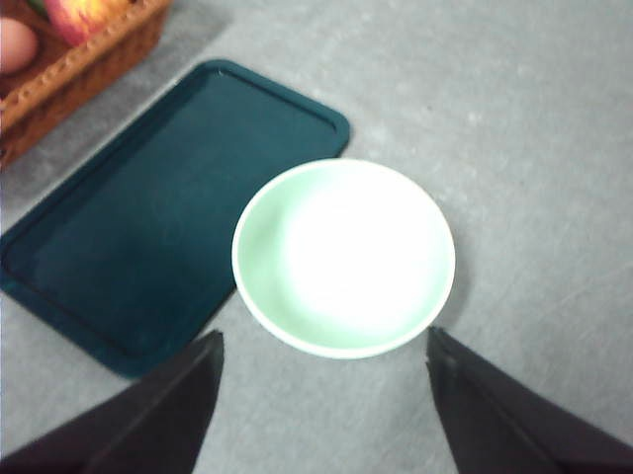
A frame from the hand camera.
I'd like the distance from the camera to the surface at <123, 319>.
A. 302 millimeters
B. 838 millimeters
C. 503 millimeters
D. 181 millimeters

A.

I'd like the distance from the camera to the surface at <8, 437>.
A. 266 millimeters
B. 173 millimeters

A.

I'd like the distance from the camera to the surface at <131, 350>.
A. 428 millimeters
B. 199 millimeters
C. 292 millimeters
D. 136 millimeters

C.

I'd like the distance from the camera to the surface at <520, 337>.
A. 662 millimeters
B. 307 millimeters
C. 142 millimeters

B.

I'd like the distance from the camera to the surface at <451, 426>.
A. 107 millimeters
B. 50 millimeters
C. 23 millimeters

A.

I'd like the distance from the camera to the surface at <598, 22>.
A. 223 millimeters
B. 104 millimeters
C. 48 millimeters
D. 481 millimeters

D.

